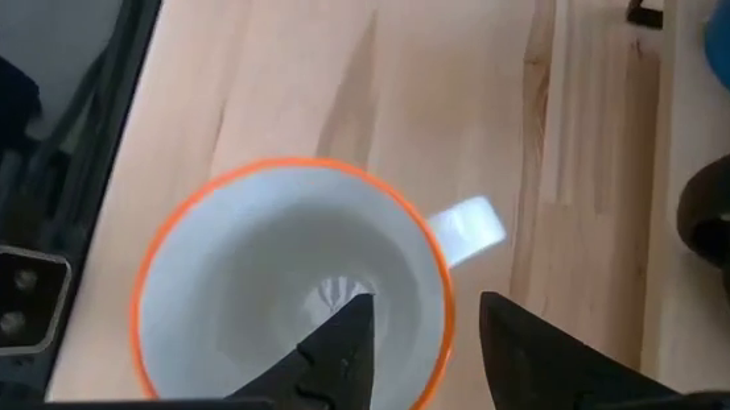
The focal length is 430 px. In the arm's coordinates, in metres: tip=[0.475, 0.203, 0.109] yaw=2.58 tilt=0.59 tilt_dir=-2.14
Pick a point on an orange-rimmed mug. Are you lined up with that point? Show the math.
Orange-rimmed mug: at (296, 236)
Going straight down, the gripper lands at: (426, 313)
Error right in the picture ≈ -0.040 m
Error up in the picture ≈ 0.026 m
Picture right, in the arm's axes = (cos(yaw), sin(yaw)) = (cos(2.58), sin(2.58)) = (-0.846, 0.533)
Picture up, in the arm's axes = (-sin(yaw), cos(yaw)) = (-0.533, -0.846)
Move = error right * picture right + error up * picture up = -0.040 * (-0.846, 0.533) + 0.026 * (-0.533, -0.846) = (0.020, -0.043) m
Target = tip + move = (0.475, 0.203) + (0.020, -0.043) = (0.495, 0.160) m
Distance to move = sqrt(0.020^2 + (-0.043)^2) = 0.047 m
Lined up (within 0.02 m)? 0.047 >= 0.02, so no
